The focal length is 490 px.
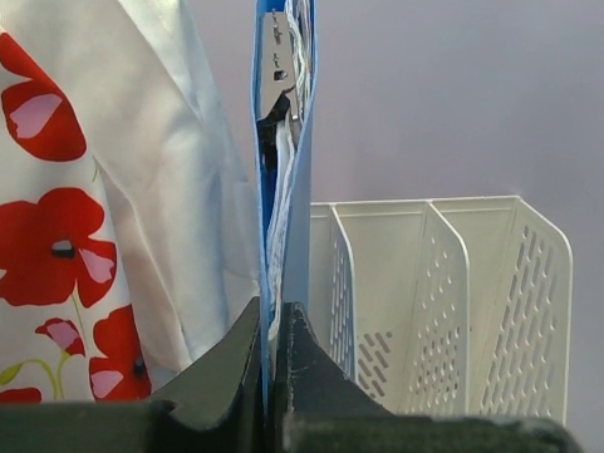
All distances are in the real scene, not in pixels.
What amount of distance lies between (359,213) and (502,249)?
0.445ft

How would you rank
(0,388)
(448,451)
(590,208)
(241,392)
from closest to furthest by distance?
(448,451), (241,392), (0,388), (590,208)

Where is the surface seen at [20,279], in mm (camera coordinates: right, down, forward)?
(-125, 23, 216)

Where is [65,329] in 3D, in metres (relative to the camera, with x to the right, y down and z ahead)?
(-0.116, 0.050, 0.239)

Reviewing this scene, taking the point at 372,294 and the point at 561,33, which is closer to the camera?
the point at 561,33

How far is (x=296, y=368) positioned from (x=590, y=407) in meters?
0.495

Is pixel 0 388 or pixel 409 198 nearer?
pixel 0 388

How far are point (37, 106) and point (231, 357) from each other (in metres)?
0.149

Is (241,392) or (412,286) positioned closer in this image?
(241,392)

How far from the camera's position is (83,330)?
0.753 feet

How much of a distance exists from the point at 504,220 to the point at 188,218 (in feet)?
0.934

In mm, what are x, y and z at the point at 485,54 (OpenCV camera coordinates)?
(143, -134, 380)

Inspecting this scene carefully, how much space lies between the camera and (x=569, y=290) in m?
0.347

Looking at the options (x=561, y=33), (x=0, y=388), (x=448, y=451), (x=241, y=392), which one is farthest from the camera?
(x=561, y=33)

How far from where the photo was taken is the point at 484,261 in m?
0.433

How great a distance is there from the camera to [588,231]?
40.6 centimetres

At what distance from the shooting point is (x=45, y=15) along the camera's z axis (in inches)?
8.85

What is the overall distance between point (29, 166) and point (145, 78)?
0.070 meters

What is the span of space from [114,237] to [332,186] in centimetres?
27.1

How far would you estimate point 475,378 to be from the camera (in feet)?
1.621

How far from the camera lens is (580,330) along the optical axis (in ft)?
1.449

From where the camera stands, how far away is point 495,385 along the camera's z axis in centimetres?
46.4

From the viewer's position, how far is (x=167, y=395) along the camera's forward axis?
79mm
